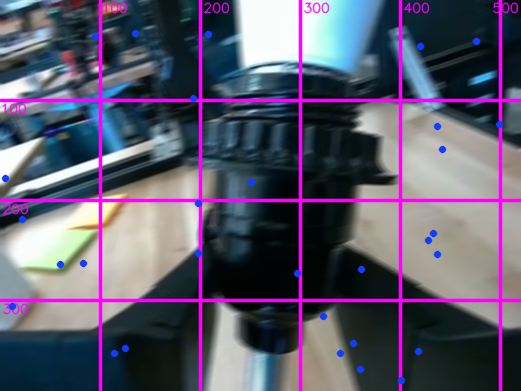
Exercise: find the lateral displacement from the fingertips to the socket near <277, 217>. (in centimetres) Left by 0.3 centimeters.
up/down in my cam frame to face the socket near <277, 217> Up.
